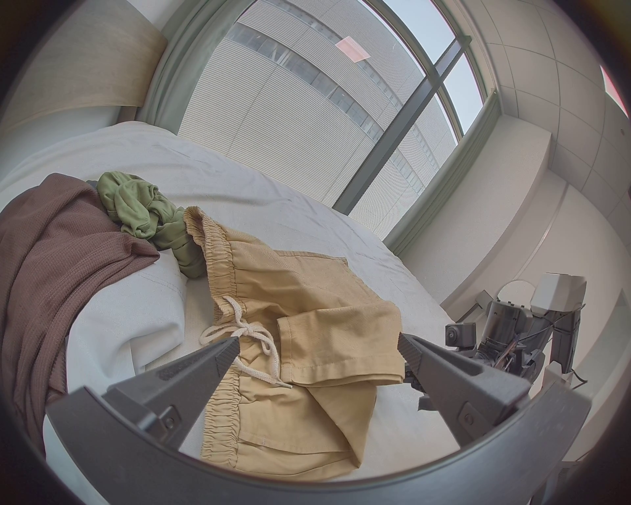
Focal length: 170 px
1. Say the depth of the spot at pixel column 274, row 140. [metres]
0.983 m
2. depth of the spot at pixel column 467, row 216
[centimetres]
150.8 cm
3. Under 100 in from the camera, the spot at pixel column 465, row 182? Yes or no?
yes
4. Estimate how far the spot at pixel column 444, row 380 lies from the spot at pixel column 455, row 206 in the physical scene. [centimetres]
231.7 cm
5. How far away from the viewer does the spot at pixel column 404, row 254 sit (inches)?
78.4 in
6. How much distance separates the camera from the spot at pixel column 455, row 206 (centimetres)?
161.3 cm
